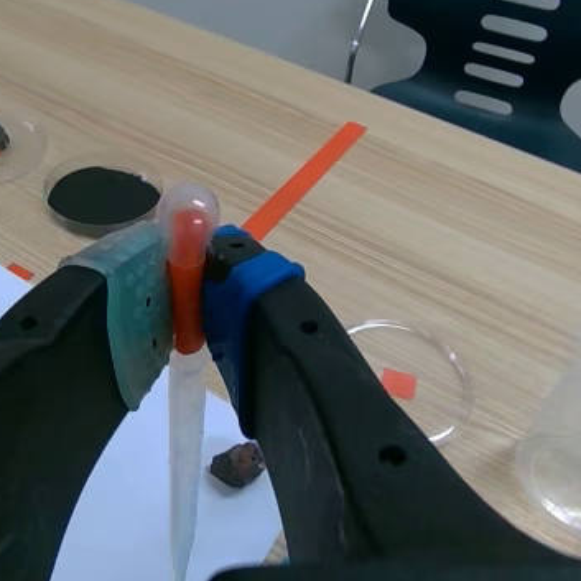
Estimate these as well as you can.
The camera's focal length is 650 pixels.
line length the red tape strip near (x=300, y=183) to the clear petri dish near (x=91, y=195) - 167 mm
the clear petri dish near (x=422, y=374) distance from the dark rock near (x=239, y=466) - 140 mm
